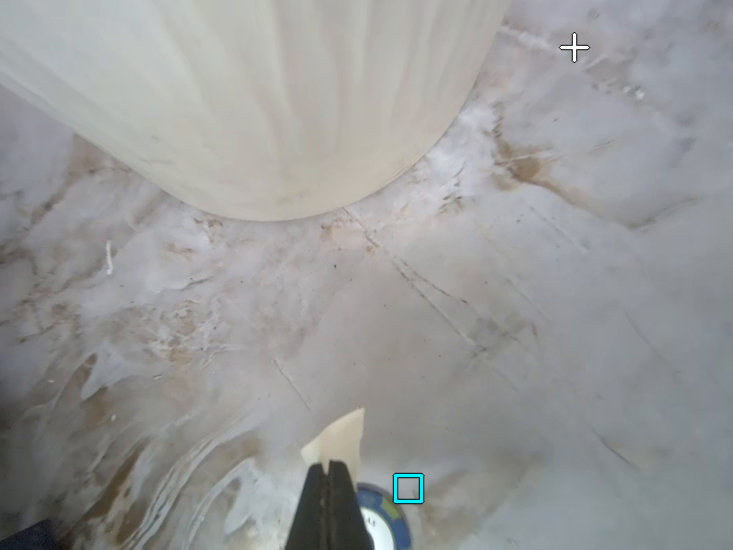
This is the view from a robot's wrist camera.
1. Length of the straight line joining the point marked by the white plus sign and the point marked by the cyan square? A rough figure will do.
8 inches.
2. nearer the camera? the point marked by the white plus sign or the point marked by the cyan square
The point marked by the cyan square.
